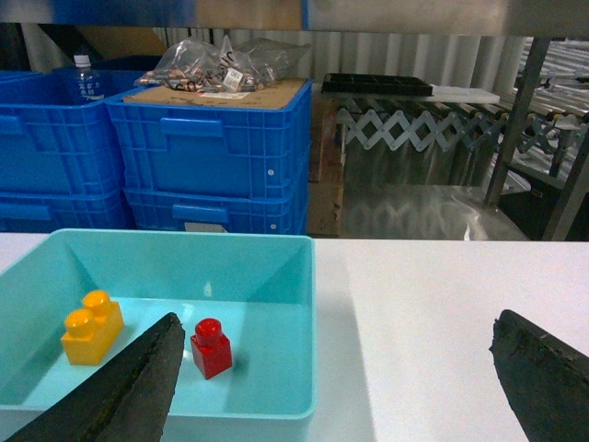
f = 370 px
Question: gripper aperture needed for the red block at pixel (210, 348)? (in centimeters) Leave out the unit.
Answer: 3.9

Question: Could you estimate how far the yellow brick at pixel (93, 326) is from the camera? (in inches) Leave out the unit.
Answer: 14.9

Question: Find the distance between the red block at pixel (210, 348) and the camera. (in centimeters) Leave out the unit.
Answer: 36.8

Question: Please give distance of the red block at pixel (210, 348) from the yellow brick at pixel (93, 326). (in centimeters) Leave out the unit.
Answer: 12.5

